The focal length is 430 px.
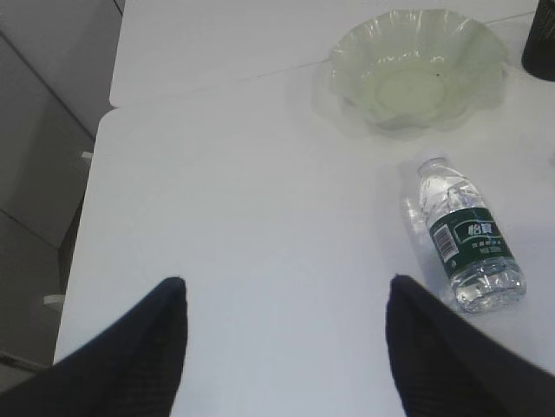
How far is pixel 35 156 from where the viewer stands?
130.5 centimetres

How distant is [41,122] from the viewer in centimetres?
133.8

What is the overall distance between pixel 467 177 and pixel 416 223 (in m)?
0.09

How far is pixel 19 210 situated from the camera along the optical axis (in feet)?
4.03

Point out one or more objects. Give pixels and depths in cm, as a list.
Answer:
- bottle (465, 236): 39.4 cm
- plate (414, 70): 60.8 cm

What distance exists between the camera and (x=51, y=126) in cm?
138.3

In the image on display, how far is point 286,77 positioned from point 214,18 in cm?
23.5

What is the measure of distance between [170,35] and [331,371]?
64.8cm

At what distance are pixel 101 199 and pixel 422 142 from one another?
0.43m

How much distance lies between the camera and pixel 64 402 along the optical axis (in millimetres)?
64

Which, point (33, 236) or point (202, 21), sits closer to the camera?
point (202, 21)

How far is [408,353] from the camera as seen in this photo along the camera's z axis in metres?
0.10

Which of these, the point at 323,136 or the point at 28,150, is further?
the point at 28,150

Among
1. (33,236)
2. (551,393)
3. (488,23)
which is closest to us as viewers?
(551,393)

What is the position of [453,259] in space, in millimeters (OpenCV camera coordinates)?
(162, 60, 394)

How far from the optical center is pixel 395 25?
1.989ft

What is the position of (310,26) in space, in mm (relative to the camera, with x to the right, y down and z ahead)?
(55, -282, 720)

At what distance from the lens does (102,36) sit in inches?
49.21
